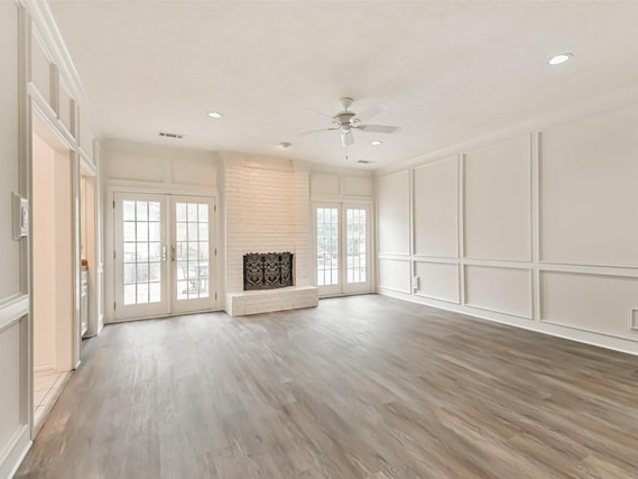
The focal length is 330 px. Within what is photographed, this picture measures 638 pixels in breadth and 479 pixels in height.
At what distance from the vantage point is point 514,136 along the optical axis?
15.2 ft

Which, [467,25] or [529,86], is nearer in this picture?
[467,25]

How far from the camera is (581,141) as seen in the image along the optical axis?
12.9ft

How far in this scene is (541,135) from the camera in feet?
14.2

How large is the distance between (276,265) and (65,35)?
4482 millimetres

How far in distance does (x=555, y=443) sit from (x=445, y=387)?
2.92 ft

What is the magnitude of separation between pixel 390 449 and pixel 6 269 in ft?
8.06

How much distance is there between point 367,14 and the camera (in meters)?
2.28

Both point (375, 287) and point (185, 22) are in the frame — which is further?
point (375, 287)

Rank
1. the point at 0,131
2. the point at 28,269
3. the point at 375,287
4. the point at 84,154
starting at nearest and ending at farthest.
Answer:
the point at 0,131 < the point at 28,269 < the point at 84,154 < the point at 375,287

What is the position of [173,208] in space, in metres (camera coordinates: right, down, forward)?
(-2.47, -0.53, 5.62)

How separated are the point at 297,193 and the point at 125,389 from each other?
4.39 metres

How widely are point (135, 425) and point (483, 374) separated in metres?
2.97

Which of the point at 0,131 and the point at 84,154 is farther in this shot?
the point at 84,154

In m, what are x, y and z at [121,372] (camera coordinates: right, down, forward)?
(-1.95, 1.32, 3.27)

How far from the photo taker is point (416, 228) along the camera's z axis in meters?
6.46

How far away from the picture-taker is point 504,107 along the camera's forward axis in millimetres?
3934

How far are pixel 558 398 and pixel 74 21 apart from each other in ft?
15.3

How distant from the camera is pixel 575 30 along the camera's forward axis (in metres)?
2.44

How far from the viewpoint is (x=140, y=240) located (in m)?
5.40

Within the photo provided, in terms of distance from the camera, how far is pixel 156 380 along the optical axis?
10.1ft

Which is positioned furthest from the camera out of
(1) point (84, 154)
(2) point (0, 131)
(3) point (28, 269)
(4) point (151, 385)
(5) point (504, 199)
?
(5) point (504, 199)

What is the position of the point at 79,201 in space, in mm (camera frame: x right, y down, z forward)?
(-2491, -396, 3451)
